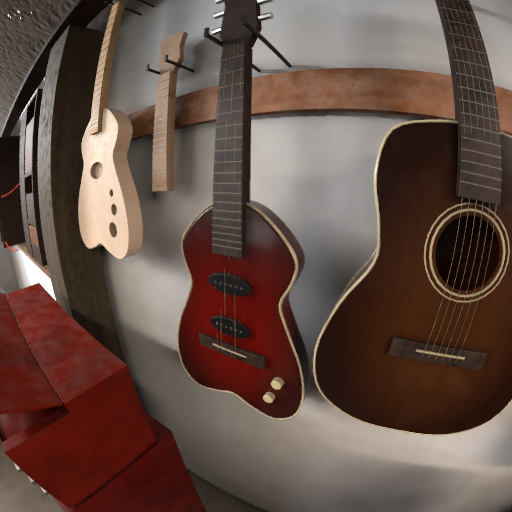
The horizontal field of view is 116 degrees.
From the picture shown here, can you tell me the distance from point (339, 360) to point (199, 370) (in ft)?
1.057

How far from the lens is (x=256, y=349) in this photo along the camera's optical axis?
1.339 feet

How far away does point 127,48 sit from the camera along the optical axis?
1.890 ft

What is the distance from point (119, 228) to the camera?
1.829 ft

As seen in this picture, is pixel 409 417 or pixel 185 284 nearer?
pixel 409 417

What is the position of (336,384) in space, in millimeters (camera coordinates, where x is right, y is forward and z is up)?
(118, 324, -188)

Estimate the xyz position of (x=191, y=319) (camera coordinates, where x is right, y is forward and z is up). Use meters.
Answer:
(-0.126, 0.470, -0.124)

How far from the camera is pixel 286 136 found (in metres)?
0.434

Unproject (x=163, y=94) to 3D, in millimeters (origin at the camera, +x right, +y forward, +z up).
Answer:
(-211, 467, 368)

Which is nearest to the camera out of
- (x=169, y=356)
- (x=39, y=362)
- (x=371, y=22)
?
(x=371, y=22)

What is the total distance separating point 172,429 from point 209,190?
46.69 inches

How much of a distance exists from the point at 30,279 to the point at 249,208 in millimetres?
3178

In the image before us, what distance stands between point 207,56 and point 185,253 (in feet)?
1.541

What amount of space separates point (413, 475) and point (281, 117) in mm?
1029

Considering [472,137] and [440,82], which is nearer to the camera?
[472,137]

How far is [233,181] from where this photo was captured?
34.1 cm

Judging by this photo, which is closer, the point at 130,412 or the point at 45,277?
the point at 130,412

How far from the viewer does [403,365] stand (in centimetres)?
27.1

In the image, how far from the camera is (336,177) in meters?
0.411

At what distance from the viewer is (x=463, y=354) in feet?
0.730

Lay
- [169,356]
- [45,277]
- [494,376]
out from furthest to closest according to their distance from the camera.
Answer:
[45,277] > [169,356] > [494,376]

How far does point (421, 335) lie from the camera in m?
0.255

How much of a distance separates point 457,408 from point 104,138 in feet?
2.993
